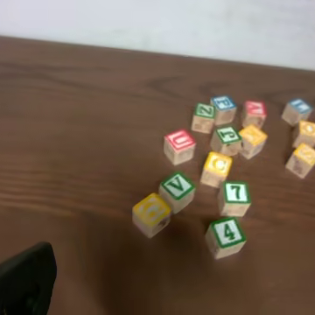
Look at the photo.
Distance from the fingertips to the yellow cube at 152,213: 208 mm.
